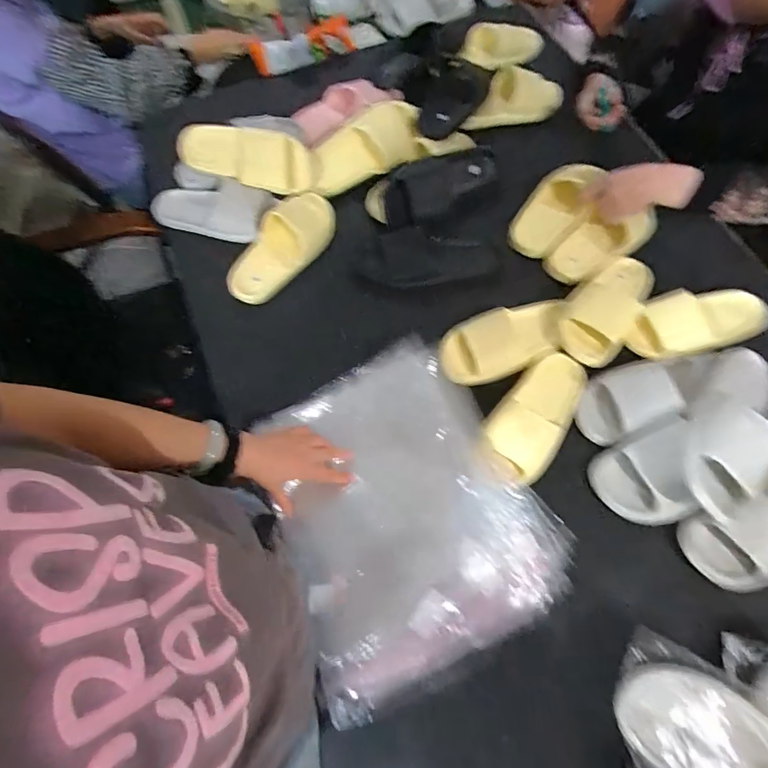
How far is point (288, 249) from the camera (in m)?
0.795
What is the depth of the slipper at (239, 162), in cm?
87.0
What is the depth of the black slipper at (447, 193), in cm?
85.0
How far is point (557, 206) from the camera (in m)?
0.812
